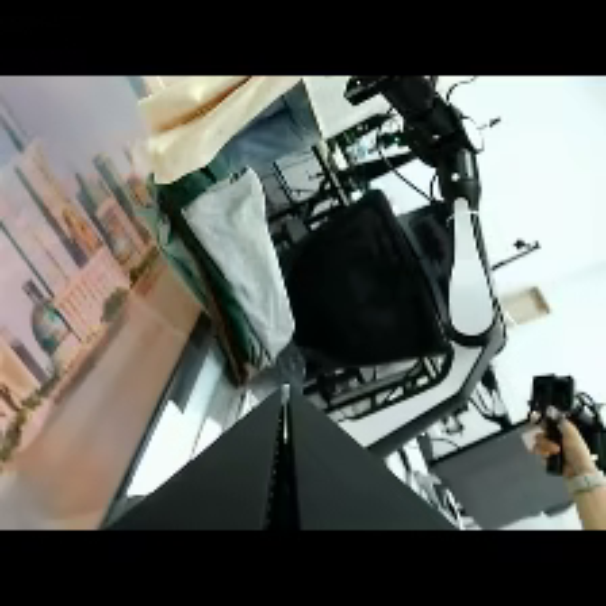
the spot at column 269, row 347 depth from viewpoint - 107 cm
depth of the spot at column 142, row 461 - 73 cm
sensor-to-spot at column 396, row 377 distance - 333 cm
depth at the spot at column 163, row 328 - 90 cm
the spot at column 60, row 312 distance from lens - 70 cm
